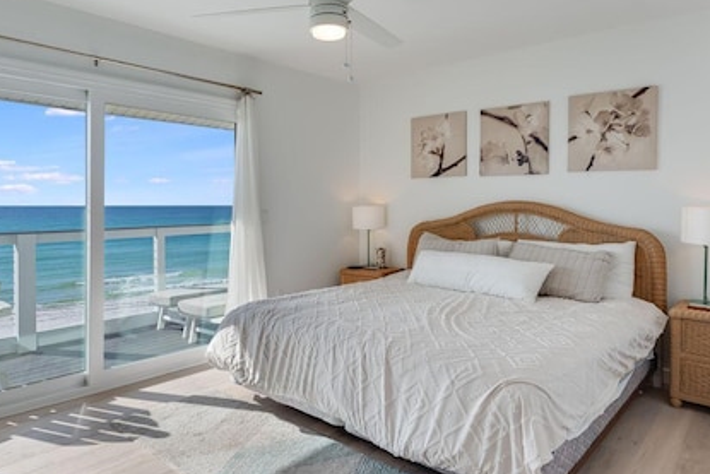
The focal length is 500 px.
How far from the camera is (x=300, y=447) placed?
270 cm

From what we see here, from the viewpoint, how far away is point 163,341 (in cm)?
393

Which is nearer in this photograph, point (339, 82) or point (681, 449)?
point (681, 449)

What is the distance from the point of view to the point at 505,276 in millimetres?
3460

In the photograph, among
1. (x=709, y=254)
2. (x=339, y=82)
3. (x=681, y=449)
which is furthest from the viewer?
(x=339, y=82)

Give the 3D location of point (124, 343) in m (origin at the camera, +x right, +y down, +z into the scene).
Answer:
(-1.70, 0.77, 3.70)

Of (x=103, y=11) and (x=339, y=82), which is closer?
(x=103, y=11)

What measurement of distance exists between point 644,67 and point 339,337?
2942mm

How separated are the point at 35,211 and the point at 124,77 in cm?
109

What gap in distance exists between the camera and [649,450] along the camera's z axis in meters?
2.70

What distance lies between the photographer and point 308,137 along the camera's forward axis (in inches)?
188

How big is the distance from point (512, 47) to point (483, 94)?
474mm

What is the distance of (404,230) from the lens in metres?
5.04

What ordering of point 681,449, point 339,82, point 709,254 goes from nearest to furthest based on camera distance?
point 681,449 < point 709,254 < point 339,82

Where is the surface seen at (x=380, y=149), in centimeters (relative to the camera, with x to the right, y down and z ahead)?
(27, -93, 518)

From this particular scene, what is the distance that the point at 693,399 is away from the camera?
3143 mm

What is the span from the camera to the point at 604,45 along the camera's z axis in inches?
146

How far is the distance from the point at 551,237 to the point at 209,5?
3.06 m

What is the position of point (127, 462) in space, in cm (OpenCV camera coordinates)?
(-115, 113, 257)

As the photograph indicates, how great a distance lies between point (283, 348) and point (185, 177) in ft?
6.22

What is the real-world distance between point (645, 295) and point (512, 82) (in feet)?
6.41

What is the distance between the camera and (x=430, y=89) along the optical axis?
475cm
